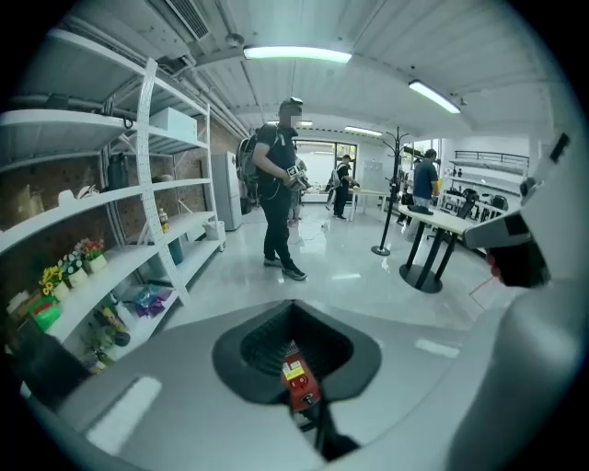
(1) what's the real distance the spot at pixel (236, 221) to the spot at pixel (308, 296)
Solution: Looks like 2.190 m.
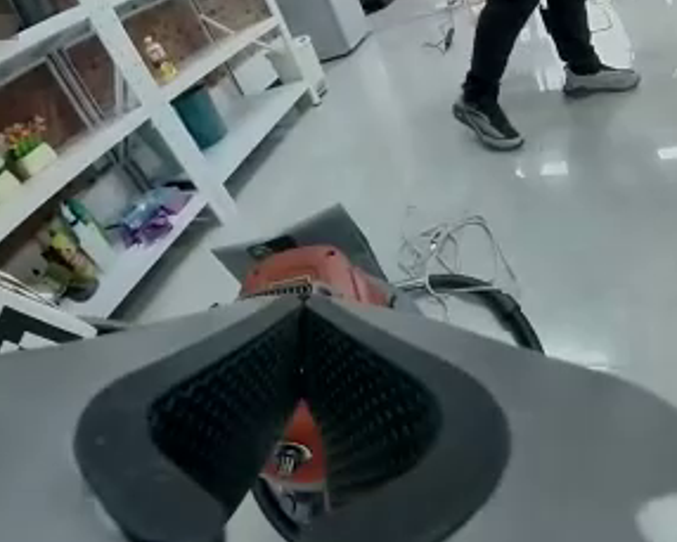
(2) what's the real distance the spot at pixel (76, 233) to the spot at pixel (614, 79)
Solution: Looks like 1.980 m.
